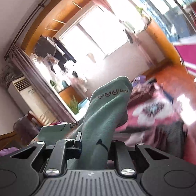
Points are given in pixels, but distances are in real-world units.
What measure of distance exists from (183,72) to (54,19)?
9.662ft

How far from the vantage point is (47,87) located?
2303mm

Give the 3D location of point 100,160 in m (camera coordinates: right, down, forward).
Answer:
(0.002, 0.047, 0.090)

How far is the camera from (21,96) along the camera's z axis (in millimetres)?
1986

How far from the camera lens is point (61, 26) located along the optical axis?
304.7 centimetres

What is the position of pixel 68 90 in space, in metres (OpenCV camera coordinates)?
(-0.779, -0.209, 3.286)

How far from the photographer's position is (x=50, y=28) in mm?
2780

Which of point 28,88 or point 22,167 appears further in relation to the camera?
point 28,88

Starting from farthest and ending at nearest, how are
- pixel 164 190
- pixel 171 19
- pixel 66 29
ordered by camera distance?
1. pixel 66 29
2. pixel 171 19
3. pixel 164 190

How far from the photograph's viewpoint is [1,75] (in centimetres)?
207.9

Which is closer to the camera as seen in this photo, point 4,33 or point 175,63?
point 4,33

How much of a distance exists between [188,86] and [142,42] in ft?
6.117

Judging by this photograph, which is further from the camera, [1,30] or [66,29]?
[66,29]

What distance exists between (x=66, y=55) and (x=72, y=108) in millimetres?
1266

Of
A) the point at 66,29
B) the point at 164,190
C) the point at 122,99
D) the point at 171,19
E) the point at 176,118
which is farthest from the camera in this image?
the point at 66,29

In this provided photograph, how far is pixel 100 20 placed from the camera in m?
2.919

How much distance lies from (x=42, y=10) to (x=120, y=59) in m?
2.152

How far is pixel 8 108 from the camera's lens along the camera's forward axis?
1976 millimetres

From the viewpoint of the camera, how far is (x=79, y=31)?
3.147 meters

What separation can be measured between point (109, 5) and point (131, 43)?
1.131 m

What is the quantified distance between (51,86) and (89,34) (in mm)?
1793

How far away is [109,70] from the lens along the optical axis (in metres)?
3.293

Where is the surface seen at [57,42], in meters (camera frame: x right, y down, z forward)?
(-1.000, -1.432, 2.953)
